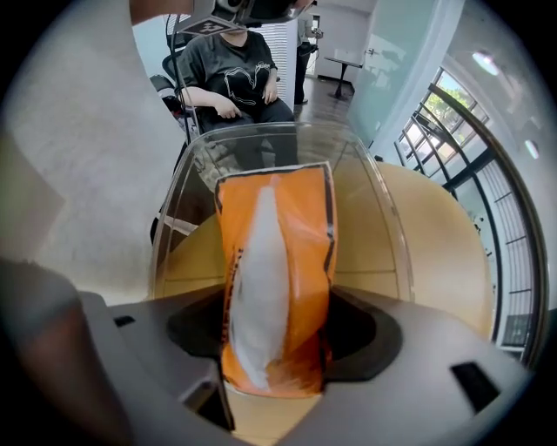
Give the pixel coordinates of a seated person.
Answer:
(231,69)

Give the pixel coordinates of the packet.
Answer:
[274,260]

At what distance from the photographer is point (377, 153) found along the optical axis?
3.607 feet
